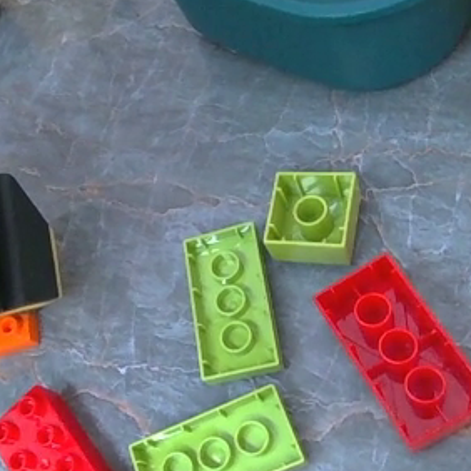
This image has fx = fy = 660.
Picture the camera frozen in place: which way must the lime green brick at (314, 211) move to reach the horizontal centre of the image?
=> Left
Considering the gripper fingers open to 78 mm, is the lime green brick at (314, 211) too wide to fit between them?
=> No
